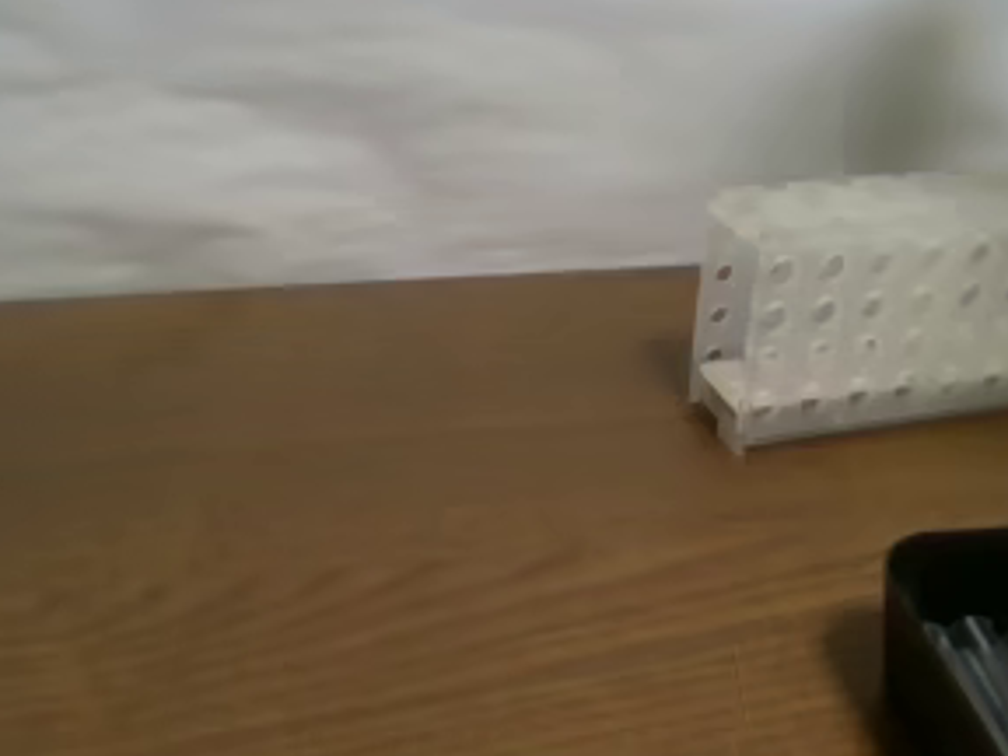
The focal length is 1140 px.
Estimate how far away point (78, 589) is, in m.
0.402
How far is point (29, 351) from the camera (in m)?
0.561
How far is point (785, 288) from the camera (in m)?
0.453
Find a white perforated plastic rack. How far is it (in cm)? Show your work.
Position in the image: (908, 292)
Opposite edges: (909, 176), (930, 414)
Apparent span = √((930 - 909)² + (414 - 176)²) = 239 px
Real span ≈ 10.1 cm
Depth = focal length × real span / apparent span = 1140 × 10.1 / 239 = 48.2 cm
